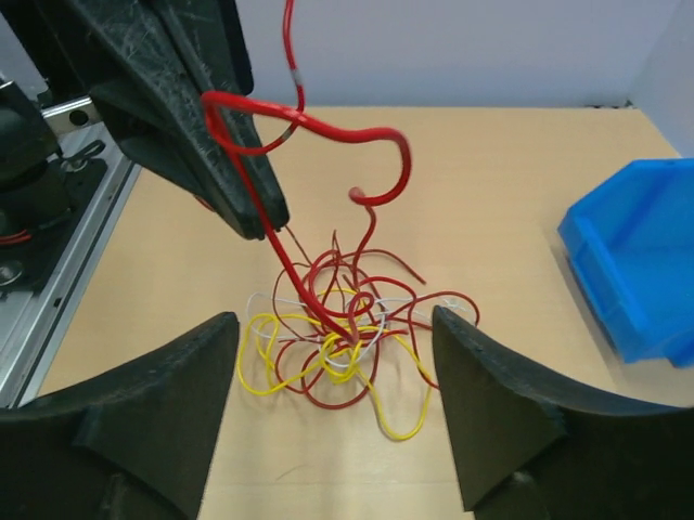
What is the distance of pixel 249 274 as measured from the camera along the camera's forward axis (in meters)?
0.430

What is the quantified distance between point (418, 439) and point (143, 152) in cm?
28.2

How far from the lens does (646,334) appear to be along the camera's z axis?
0.327 m

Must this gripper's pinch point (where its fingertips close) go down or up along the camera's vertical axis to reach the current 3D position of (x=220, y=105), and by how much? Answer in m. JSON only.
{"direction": "up", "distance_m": 0.062}

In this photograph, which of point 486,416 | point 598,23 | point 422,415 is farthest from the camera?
point 598,23

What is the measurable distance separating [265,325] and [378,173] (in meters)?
0.246

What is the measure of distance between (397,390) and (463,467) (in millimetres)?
249

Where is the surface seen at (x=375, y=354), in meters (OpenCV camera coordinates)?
(0.023, 0.080, 0.375)

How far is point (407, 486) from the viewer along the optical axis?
12.17 inches

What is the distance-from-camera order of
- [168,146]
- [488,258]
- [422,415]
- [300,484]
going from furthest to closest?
[488,258] → [422,415] → [300,484] → [168,146]

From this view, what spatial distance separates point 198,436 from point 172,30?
0.355 ft

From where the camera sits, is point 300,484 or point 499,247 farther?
point 499,247

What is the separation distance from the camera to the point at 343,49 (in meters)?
0.617

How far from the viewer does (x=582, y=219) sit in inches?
15.90

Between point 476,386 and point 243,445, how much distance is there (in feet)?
0.903

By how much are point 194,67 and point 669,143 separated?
68.9cm

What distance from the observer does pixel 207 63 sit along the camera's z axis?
117 millimetres

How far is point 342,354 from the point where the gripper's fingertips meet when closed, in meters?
0.229

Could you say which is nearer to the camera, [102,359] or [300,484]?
[300,484]

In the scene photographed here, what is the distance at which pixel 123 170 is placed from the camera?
1.755 feet

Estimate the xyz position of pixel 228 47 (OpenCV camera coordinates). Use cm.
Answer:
(-3.5, -6.2, 12.2)

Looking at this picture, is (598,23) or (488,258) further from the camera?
(598,23)

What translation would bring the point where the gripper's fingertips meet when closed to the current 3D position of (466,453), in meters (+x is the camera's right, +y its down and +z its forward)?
(0.035, 0.029, -0.040)

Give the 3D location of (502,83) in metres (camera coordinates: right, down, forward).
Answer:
(0.238, -0.277, 0.659)

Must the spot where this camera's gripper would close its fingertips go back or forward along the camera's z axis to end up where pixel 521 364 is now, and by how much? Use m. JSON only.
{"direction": "back", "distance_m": 0.057}

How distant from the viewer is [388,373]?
36.5cm

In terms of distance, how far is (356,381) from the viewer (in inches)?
14.18
